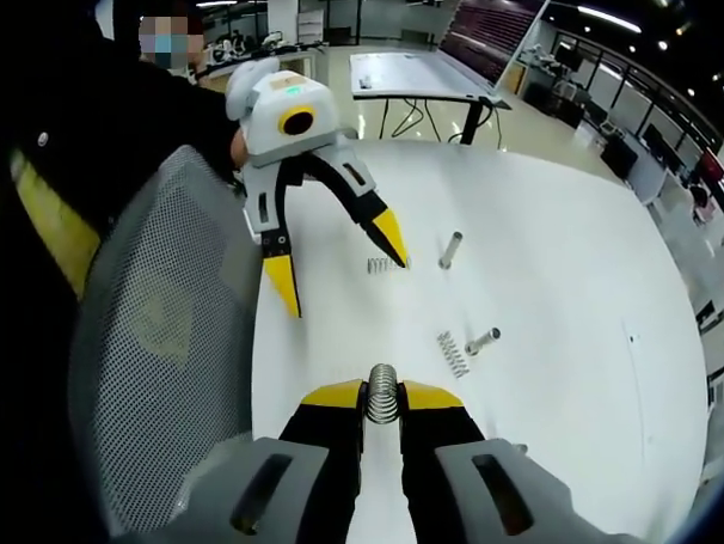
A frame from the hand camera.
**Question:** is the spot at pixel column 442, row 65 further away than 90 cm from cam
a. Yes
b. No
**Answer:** b

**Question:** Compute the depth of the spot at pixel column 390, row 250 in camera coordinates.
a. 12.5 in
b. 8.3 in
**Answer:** b

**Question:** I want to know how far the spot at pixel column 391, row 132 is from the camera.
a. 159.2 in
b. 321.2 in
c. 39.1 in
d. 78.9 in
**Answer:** d

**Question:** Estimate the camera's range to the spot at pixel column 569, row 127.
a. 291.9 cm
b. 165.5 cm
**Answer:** a

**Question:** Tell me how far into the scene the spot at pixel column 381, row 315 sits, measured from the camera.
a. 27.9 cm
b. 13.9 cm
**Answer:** a

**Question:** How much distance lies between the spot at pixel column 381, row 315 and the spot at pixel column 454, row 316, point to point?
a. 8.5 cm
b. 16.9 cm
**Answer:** a

